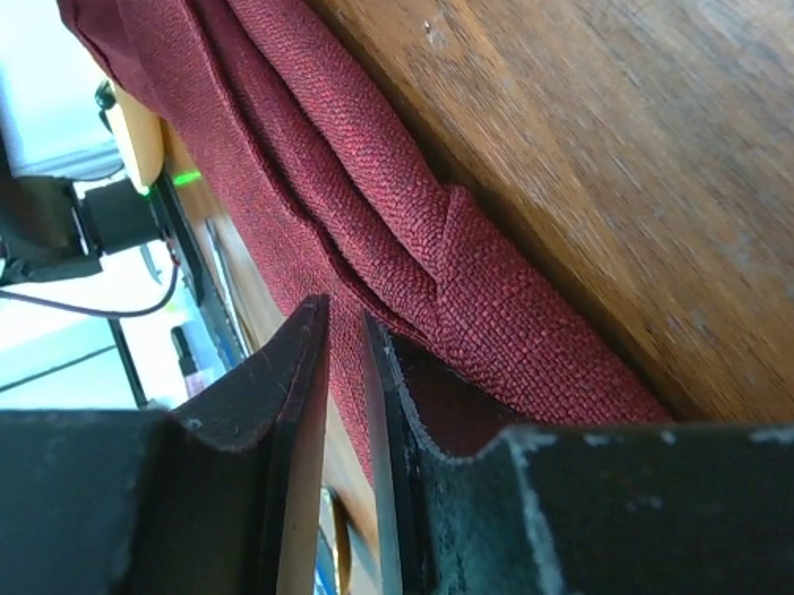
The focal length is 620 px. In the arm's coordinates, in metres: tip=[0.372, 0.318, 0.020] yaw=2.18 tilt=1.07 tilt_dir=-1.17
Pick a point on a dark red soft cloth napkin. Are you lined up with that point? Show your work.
Dark red soft cloth napkin: at (333, 199)
Going straight down, the gripper lands at: (390, 286)
Gap right in the image ~ 0.001 m
Gap up in the image ~ 0.032 m
Image right, in the arm's axes = (cos(yaw), sin(yaw)) = (cos(2.18), sin(2.18)) = (-0.572, 0.820)
Image up, in the arm's axes = (-sin(yaw), cos(yaw)) = (-0.820, -0.572)
Move = gap right * image right + gap up * image up = 0.001 * (-0.572, 0.820) + 0.032 * (-0.820, -0.572) = (-0.027, -0.017) m
Target = tip + move = (0.372, 0.318) + (-0.027, -0.017) = (0.345, 0.301) m
Length of the move = sqrt((-0.027)**2 + (-0.017)**2) = 0.032 m
Lined up (within 0.02 m)? 0.032 >= 0.02, so no
